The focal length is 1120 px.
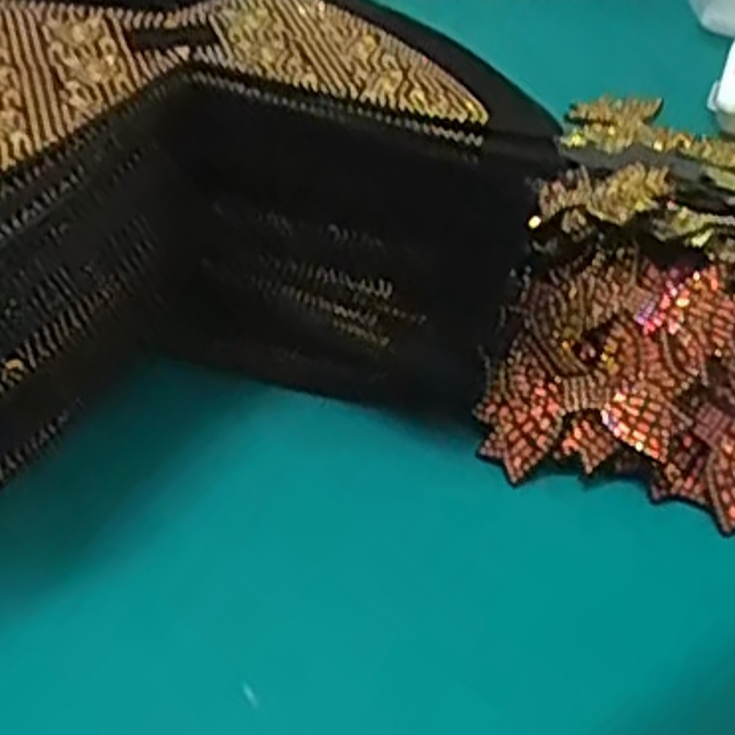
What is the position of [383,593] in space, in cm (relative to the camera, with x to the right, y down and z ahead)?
(0.6, 8.2, 40.9)

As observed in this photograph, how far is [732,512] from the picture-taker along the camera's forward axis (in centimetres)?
39.3

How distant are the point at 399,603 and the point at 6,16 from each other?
0.255 meters

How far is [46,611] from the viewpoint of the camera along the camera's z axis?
0.411 m

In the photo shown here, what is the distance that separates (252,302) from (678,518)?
7.25 inches

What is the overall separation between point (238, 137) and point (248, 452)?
0.119 meters

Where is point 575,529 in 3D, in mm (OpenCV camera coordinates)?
(75, 59, 402)

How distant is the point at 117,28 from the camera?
40.5cm

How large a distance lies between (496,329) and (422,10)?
461 millimetres

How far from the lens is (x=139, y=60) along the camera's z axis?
0.388 metres

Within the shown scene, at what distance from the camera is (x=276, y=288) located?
442mm

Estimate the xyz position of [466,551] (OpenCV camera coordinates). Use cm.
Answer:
(3.6, 6.7, 40.8)

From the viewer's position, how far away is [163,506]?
1.388 feet

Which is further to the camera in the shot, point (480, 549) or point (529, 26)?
point (529, 26)

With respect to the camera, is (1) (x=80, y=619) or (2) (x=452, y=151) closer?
(2) (x=452, y=151)

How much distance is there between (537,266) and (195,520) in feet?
0.555

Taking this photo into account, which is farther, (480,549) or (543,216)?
(543,216)

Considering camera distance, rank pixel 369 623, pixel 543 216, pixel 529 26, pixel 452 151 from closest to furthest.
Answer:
pixel 452 151, pixel 369 623, pixel 543 216, pixel 529 26

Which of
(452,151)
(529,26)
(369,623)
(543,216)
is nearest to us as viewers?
(452,151)

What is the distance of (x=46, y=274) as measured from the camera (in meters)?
0.389

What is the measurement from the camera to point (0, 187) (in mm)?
337

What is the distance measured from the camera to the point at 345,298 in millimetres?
431

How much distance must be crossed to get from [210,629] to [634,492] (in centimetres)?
16.1
